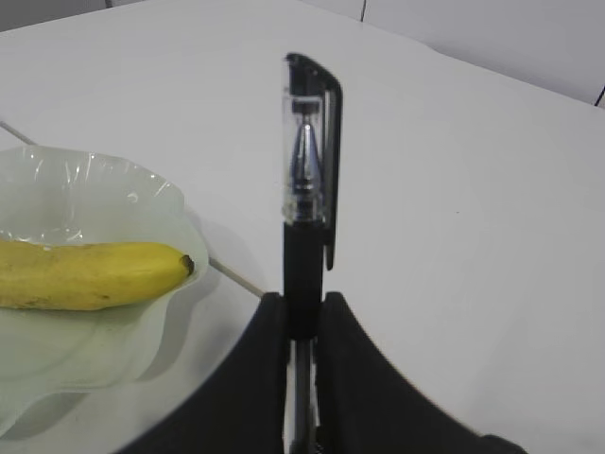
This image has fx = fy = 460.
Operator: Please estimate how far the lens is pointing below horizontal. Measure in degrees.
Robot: about 41 degrees
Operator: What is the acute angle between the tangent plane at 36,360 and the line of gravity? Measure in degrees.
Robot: about 89 degrees
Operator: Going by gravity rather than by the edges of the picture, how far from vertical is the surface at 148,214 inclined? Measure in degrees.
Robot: about 44 degrees
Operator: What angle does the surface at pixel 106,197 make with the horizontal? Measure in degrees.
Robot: about 52 degrees
